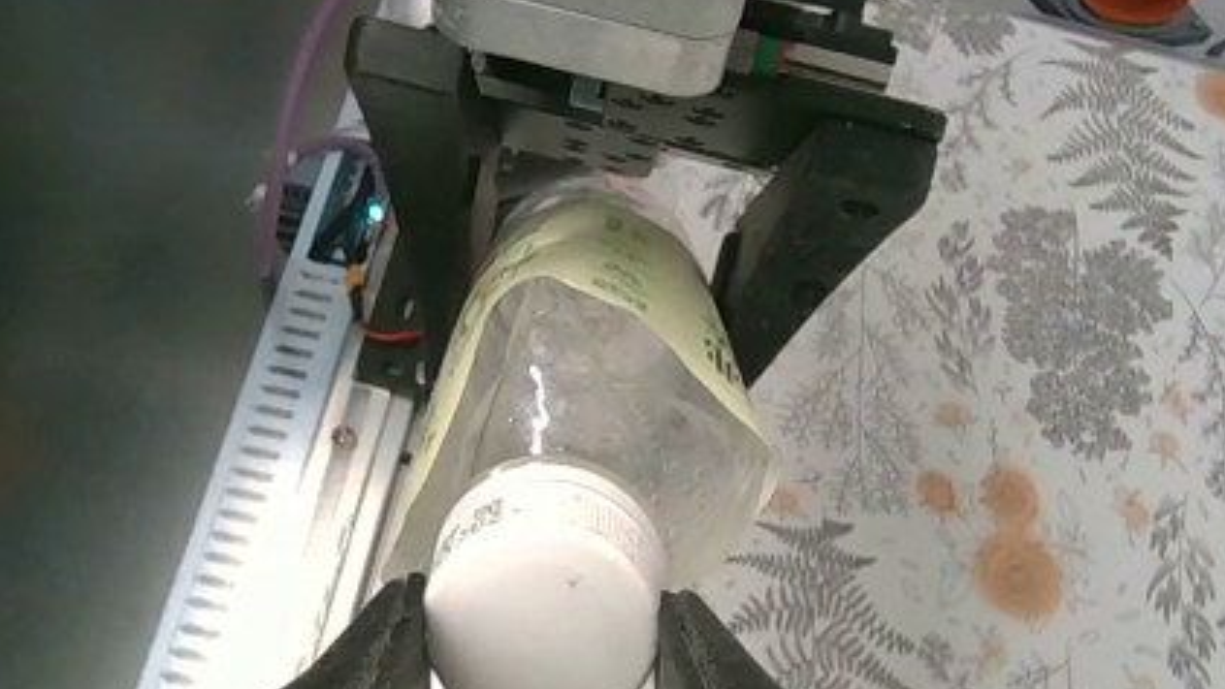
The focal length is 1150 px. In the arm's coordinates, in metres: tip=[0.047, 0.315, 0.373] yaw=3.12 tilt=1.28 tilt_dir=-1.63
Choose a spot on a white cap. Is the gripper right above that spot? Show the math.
White cap: at (545, 579)
Going straight down, the gripper lands at: (548, 613)
Offset right in the image: about -0.001 m
Offset up in the image: about 0.001 m
Image right, in the arm's axes = (cos(yaw), sin(yaw)) = (cos(3.12), sin(3.12)) = (-1.000, 0.022)
Image up, in the arm's axes = (-sin(yaw), cos(yaw)) = (-0.022, -1.000)
Move = offset right * image right + offset up * image up = -0.001 * (-1.000, 0.022) + 0.001 * (-0.022, -1.000) = (0.001, -0.001) m
Target = tip + move = (0.047, 0.315) + (0.001, -0.001) = (0.048, 0.314) m
Length of the move = sqrt(0.001^2 + (-0.001)^2) = 0.001 m
Lined up (within 0.02 m)? 0.001 < 0.02, so yes
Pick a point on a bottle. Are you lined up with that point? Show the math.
Bottle: at (592, 472)
Going straight down, the gripper lands at: (548, 613)
Offset right in the image: about 0.005 m
Offset up in the image: about 0.017 m
Image right, in the arm's axes = (cos(yaw), sin(yaw)) = (cos(3.12), sin(3.12)) = (-1.000, 0.022)
Image up, in the arm's axes = (-sin(yaw), cos(yaw)) = (-0.022, -1.000)
Move = offset right * image right + offset up * image up = 0.005 * (-1.000, 0.022) + 0.017 * (-0.022, -1.000) = (-0.005, -0.017) m
Target = tip + move = (0.047, 0.315) + (-0.005, -0.017) = (0.042, 0.298) m
Length of the move = sqrt((-0.005)^2 + (-0.017)^2) = 0.018 m
Lined up (within 0.02 m)? 0.018 < 0.02, so yes
